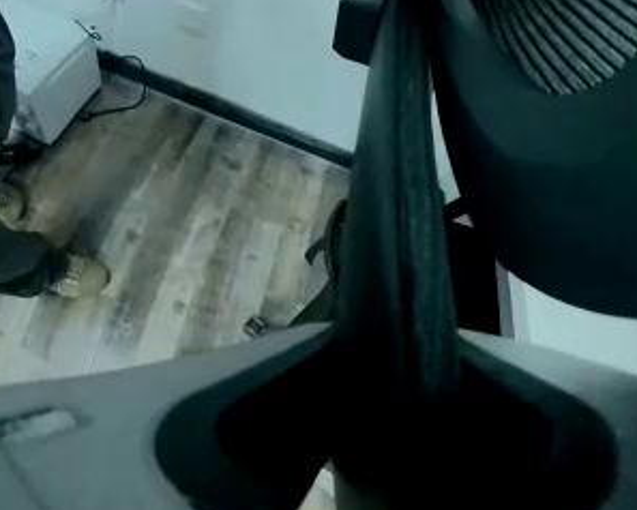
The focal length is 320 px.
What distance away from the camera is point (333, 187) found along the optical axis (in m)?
1.29

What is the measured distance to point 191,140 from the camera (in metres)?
1.16

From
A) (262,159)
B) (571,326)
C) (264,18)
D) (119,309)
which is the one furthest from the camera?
(262,159)

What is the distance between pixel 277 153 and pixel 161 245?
1.802ft

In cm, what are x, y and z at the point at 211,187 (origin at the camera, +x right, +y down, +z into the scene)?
(-38.1, -22.3, 113.2)

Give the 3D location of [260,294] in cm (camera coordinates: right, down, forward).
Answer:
(-18.5, 12.8, 108.7)

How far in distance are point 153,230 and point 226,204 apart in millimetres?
253

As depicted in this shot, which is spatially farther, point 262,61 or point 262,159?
point 262,159

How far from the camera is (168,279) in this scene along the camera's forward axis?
39.61 inches

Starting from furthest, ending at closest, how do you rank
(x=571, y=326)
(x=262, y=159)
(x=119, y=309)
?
1. (x=262, y=159)
2. (x=119, y=309)
3. (x=571, y=326)

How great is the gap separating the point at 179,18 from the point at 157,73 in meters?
0.29

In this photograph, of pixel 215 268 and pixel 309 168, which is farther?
pixel 309 168

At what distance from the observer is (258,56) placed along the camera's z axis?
935 mm

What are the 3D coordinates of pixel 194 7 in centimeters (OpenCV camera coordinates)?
(-42.3, -71.4, 79.8)

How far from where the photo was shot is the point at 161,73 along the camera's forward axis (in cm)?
106.8

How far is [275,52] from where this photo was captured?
91.1cm

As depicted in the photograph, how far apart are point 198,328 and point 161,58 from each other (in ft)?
3.00

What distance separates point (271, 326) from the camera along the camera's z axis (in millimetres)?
1066

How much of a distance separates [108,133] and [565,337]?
4.535 ft

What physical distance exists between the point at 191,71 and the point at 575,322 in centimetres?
129.8

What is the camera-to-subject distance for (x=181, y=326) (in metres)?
0.98

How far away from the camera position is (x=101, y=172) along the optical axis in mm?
1014

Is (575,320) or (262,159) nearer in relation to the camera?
(575,320)
